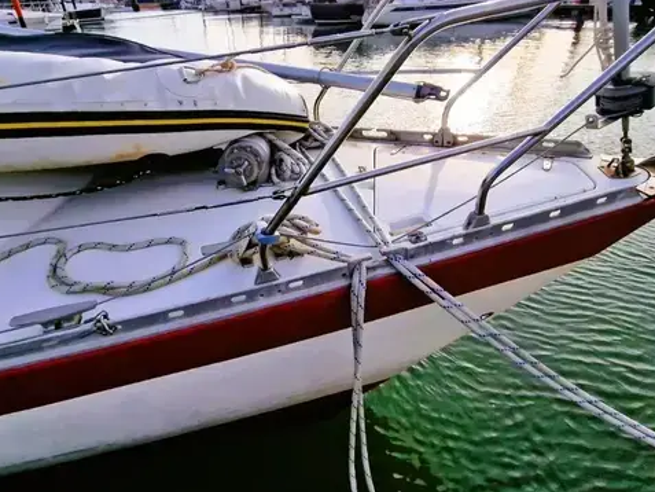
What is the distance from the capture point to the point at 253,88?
309cm

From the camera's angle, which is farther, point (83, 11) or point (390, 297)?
point (83, 11)

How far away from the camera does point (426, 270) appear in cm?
271

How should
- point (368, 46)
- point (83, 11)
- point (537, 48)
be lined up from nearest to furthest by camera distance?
point (537, 48) < point (368, 46) < point (83, 11)

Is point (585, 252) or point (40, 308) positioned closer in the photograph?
point (40, 308)

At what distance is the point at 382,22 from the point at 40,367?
33.8 metres

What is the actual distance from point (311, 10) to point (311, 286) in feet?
138

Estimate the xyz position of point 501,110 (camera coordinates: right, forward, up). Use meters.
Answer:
(4.46, 13.29, 3.46)

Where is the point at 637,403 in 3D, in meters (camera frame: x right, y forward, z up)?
(2.37, 4.11, -1.20)

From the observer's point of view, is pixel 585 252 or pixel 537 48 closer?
pixel 585 252

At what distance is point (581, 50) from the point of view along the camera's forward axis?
24299mm

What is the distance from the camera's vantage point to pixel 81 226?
2.93 meters

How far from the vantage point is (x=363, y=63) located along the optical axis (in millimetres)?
21989

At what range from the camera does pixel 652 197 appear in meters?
2.95

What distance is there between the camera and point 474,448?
3.77 m

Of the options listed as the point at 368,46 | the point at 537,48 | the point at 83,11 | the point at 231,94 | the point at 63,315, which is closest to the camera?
the point at 63,315

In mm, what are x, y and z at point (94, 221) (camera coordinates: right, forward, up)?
(-1364, 3087, 142)

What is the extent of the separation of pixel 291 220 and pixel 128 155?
98cm

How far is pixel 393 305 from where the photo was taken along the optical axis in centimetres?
274

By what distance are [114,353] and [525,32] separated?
311 cm

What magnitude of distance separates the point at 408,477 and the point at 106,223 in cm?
253

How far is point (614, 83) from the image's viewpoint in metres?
2.73

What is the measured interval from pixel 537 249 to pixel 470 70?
65.0 inches
